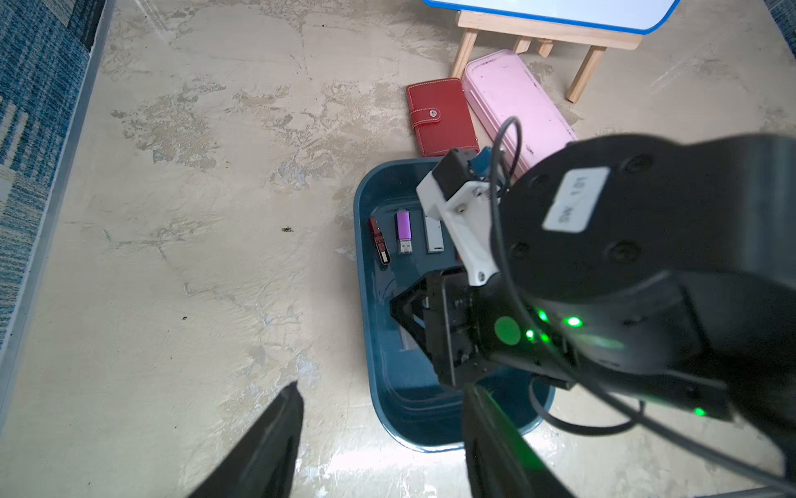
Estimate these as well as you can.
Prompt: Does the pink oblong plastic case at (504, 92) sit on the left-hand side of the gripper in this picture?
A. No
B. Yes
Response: A.

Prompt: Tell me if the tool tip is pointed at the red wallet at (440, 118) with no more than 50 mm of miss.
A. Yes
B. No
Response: B.

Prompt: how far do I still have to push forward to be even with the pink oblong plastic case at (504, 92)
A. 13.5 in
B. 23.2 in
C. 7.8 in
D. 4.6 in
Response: A.

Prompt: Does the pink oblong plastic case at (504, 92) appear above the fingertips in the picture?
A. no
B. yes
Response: B.

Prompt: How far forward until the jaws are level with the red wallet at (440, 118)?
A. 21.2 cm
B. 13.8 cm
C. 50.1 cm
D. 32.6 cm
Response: D.

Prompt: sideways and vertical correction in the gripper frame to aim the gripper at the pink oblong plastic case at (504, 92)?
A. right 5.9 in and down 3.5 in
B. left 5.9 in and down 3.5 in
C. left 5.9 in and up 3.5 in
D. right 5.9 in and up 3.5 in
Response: D.

